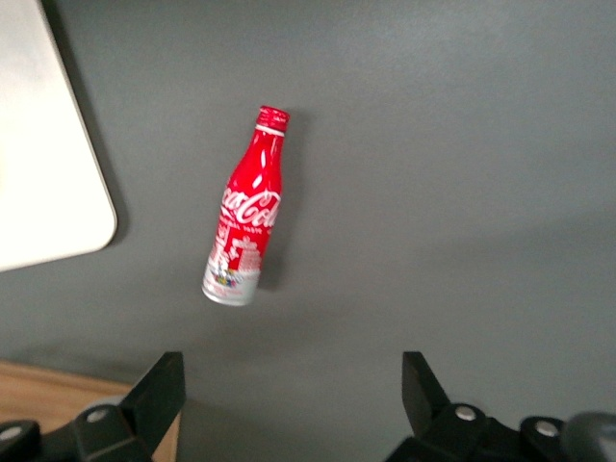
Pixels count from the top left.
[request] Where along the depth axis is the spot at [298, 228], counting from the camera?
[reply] 38.1 centimeters
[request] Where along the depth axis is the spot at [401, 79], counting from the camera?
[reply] 34.3 centimeters
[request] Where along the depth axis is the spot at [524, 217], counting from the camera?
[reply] 36.9 centimeters
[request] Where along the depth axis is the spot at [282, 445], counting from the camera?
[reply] 44.4 centimeters
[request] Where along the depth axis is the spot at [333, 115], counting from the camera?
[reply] 35.3 centimeters
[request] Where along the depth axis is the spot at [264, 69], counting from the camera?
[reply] 34.7 centimeters
